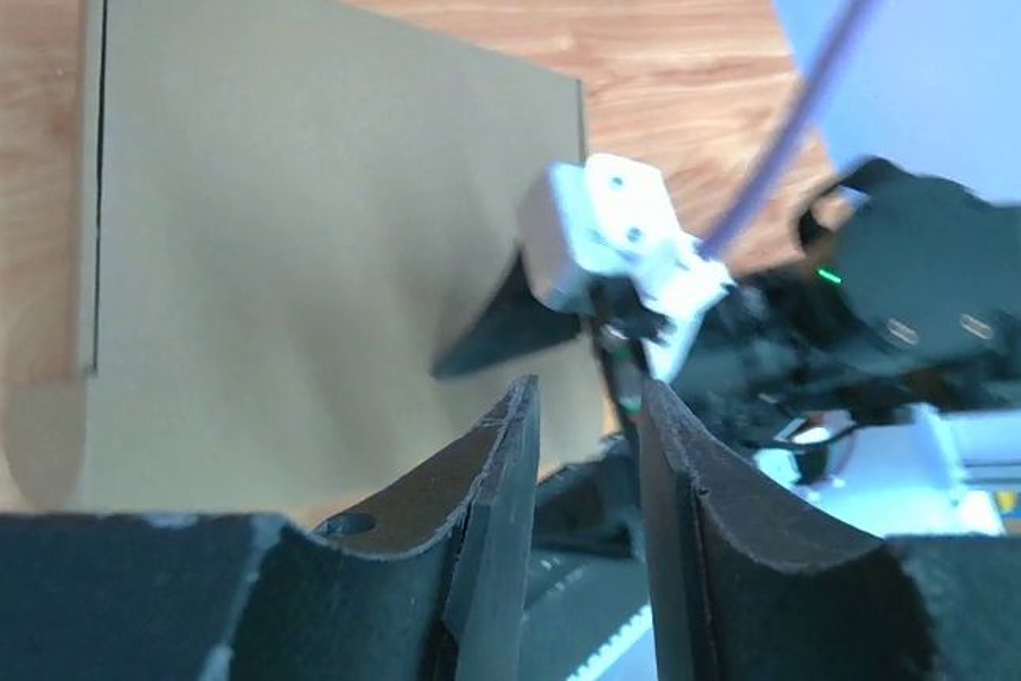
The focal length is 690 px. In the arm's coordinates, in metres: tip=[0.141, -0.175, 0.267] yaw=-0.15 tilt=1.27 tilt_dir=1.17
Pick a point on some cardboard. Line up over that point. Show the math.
Cardboard: at (318, 146)
Where the gripper would land: (305, 446)
Gap right in the picture: about -0.016 m
Gap up in the picture: about 0.133 m
Picture right, in the arm's axes = (cos(yaw), sin(yaw)) = (cos(-0.15), sin(-0.15)) = (0.989, -0.149)
Picture up, in the arm's axes = (-sin(yaw), cos(yaw)) = (0.149, 0.989)
Move = gap right * picture right + gap up * picture up = -0.016 * (0.989, -0.149) + 0.133 * (0.149, 0.989) = (0.004, 0.134) m
Goal = tip + move = (0.141, -0.175) + (0.004, 0.134) = (0.145, -0.041) m
Length of the move = sqrt(0.004^2 + 0.134^2) = 0.134 m
Lined up before moving (within 0.02 m)? 0.134 >= 0.02, so no
